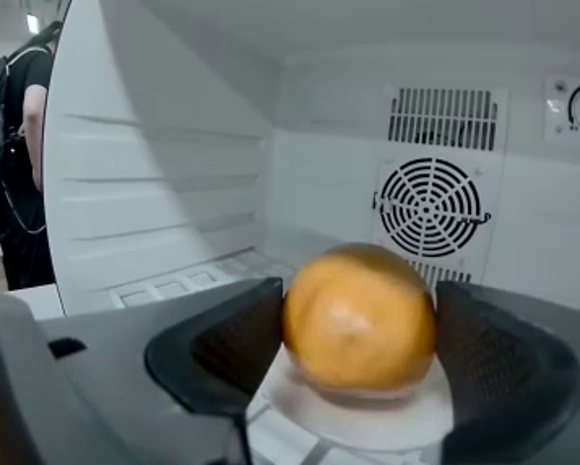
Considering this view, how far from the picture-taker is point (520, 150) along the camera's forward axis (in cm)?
12.8

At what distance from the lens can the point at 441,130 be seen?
0.539ft

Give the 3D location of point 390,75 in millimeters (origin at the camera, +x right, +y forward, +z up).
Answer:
(88, 179, 141)

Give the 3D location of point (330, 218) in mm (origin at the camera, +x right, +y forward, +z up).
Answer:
(41, 252, 13)

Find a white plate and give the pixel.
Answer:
[364, 415]

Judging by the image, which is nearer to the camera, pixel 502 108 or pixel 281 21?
pixel 502 108

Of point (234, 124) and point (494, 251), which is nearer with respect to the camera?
point (494, 251)

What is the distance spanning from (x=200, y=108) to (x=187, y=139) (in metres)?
0.03

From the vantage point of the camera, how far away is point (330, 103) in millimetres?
223

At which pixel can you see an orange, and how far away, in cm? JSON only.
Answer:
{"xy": [358, 321], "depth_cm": 8.4}

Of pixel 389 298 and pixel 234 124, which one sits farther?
pixel 234 124

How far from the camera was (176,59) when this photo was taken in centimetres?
15.6

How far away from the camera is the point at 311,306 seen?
0.09 m

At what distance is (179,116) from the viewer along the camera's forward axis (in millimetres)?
179

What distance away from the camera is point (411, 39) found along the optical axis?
14.0 cm

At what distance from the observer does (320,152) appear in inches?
9.53

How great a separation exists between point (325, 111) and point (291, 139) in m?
0.05

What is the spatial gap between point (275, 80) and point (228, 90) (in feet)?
0.20

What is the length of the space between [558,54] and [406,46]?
5.06 inches
